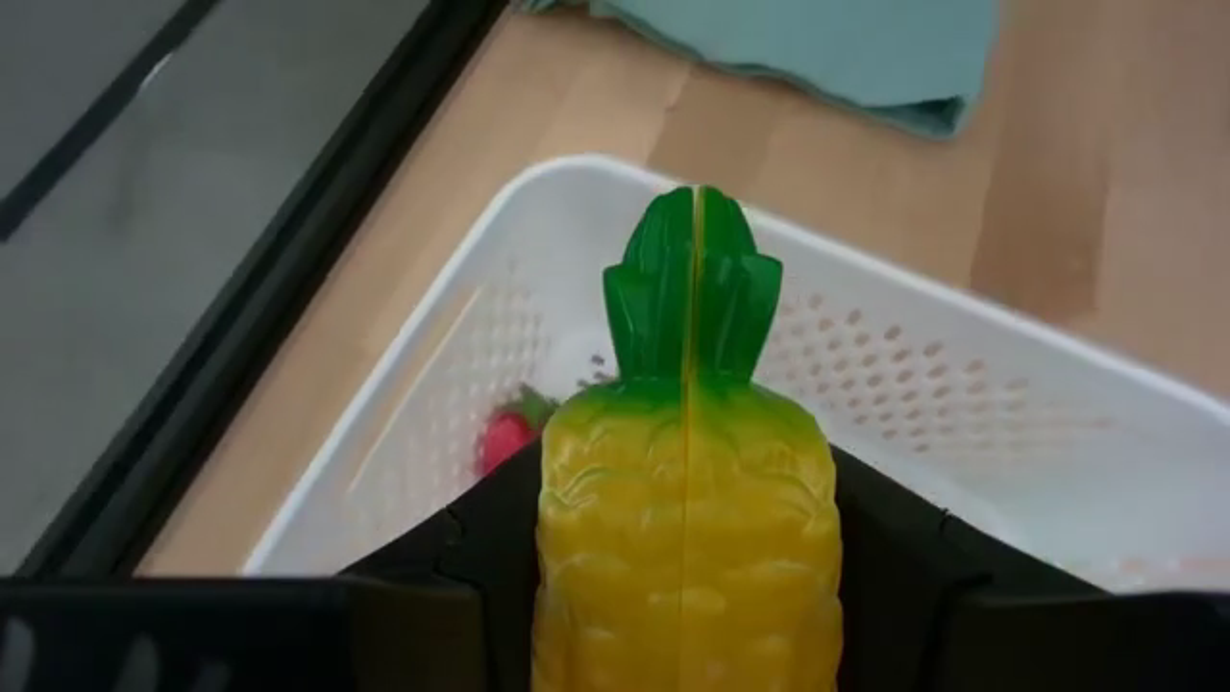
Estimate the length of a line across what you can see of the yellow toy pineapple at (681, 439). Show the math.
Physical span ~ 3.3 cm
Edge pixels: (542, 439), (825, 439)
Span in pixels = 825 - 542 = 283 px
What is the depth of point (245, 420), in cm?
22.8
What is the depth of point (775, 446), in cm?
6.8
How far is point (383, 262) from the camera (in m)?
0.25
